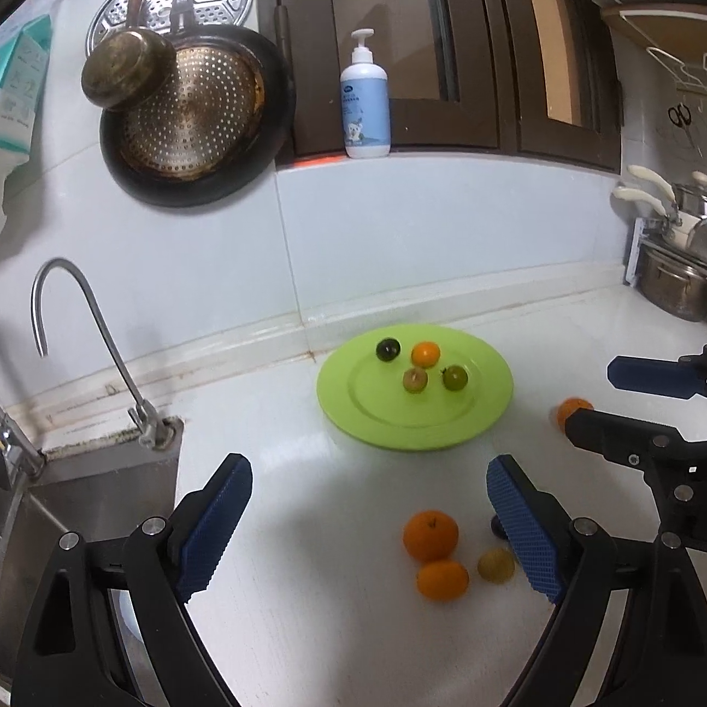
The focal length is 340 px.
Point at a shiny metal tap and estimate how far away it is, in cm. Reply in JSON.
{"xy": [105, 334], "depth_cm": 26.7}
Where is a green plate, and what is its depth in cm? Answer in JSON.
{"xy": [482, 417], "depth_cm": 31.3}
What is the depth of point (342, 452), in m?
0.313
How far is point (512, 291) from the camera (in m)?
0.508
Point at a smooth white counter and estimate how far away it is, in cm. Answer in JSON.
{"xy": [318, 542], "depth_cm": 23.7}
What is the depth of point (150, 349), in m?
0.386
